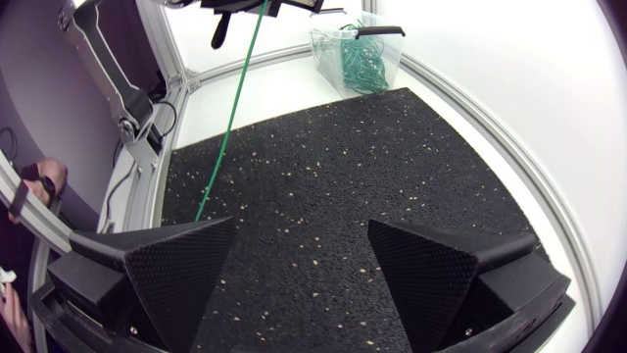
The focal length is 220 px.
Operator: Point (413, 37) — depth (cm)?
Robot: 54.8 cm
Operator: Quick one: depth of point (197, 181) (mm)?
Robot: 371 mm
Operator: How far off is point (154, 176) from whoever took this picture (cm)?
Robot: 36.2 cm
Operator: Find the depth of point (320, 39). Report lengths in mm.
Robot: 481 mm
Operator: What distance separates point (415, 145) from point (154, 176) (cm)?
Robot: 49.4 cm
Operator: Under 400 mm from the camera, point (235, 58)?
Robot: No
